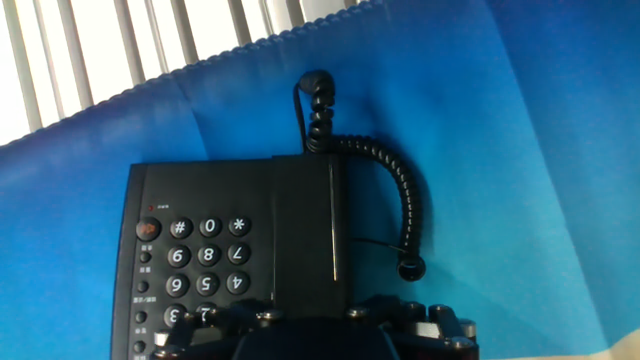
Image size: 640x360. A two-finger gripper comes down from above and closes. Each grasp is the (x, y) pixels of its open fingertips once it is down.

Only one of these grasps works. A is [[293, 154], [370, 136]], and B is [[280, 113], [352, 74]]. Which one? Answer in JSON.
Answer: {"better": "B", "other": "misses"}

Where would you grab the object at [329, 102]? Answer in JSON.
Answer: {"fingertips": [[291, 110], [352, 100]]}

